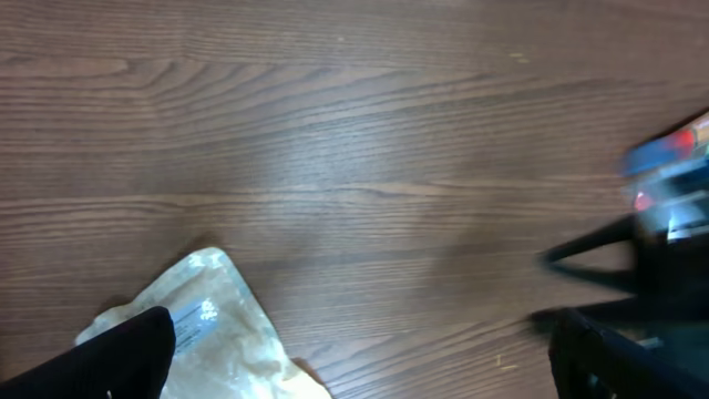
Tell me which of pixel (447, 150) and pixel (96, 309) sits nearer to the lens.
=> pixel (96, 309)
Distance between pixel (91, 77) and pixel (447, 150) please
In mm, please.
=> roughly 351 mm
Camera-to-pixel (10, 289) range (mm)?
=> roughly 306 mm
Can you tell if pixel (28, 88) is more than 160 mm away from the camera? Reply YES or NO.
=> YES
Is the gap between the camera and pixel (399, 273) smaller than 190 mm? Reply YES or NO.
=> NO
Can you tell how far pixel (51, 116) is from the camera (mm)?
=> roughly 311 mm
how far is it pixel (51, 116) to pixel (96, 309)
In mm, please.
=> roughly 175 mm
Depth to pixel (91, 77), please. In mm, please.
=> roughly 318 mm
